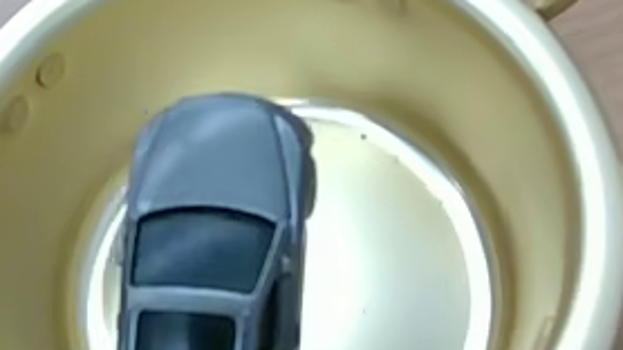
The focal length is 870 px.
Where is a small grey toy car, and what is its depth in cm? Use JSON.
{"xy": [209, 308], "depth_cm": 11.0}
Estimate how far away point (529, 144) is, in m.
0.212
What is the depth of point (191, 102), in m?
0.121
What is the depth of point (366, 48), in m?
0.253
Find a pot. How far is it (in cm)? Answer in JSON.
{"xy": [559, 216], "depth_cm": 20.1}
